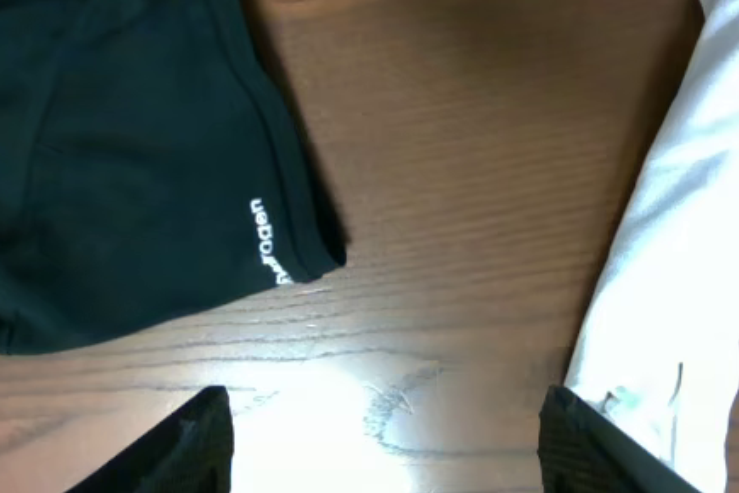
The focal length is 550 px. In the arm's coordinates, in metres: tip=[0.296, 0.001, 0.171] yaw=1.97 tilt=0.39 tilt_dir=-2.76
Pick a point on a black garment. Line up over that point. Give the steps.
Black garment: pixel (85, 199)
Spot straight below the gripper: (383, 283)
Gap right in the picture ≈ -0.145 m
Gap up in the picture ≈ 0.042 m
Picture right, in the arm's axes = (cos(yaw), sin(yaw)) = (cos(1.97), sin(1.97)) = (-0.389, 0.921)
Picture up, in the arm's axes = (-sin(yaw), cos(yaw)) = (-0.921, -0.389)
Move = gap right * picture right + gap up * picture up = -0.145 * (-0.389, 0.921) + 0.042 * (-0.921, -0.389) = (0.018, -0.150) m
Target = tip + move = (0.296, 0.001) + (0.018, -0.150) = (0.314, -0.149) m
Length of the move = sqrt(0.018^2 + (-0.150)^2) = 0.151 m
Already lined up (within 0.02 m)? 0.151 >= 0.02, so no
